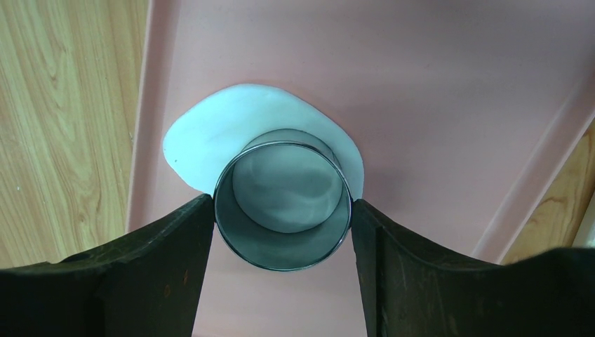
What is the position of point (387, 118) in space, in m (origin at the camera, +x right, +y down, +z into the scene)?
(0.050, -0.026, 0.163)

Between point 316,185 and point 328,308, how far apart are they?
0.318 ft

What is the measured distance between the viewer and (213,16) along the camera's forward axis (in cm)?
14.9

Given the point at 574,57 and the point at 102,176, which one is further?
the point at 102,176

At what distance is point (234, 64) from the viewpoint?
0.513ft

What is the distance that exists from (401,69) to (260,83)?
0.241ft

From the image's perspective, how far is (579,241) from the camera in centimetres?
18.5

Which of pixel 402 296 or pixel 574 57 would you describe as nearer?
pixel 402 296

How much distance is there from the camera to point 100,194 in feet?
0.617

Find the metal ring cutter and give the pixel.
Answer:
[281,255]

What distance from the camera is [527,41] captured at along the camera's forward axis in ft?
0.482

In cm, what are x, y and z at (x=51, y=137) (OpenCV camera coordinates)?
(-14.3, -1.7, 17.6)

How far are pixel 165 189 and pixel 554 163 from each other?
0.227 metres

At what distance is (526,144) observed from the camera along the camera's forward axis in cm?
16.5

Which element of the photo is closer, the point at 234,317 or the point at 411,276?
the point at 411,276

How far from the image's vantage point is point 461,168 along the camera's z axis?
17.1 cm

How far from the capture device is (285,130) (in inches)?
6.40
